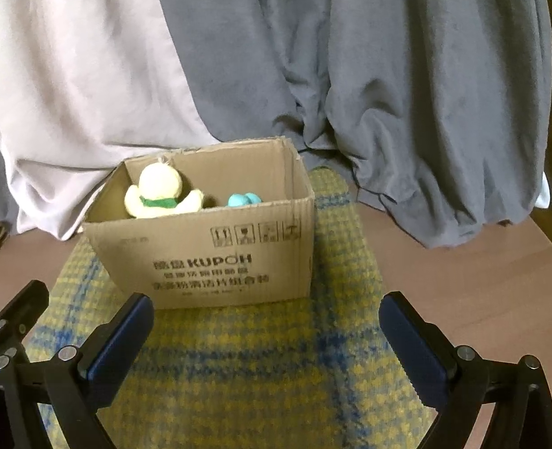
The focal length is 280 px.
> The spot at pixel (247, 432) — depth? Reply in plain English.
Approximately 209 mm.
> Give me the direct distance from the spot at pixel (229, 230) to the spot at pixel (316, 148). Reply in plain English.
Close to 321 mm.
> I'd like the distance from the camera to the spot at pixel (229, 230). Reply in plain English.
The depth is 244 mm.
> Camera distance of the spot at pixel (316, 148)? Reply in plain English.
Roughly 503 mm from the viewpoint.
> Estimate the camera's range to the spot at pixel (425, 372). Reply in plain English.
The depth is 67 mm.
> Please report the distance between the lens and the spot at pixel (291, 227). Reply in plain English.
The spot at pixel (291, 227) sits about 248 mm away.
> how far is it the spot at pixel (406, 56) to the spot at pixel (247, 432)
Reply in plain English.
About 568 mm apart.
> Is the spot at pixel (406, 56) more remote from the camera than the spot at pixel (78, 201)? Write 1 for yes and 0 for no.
0
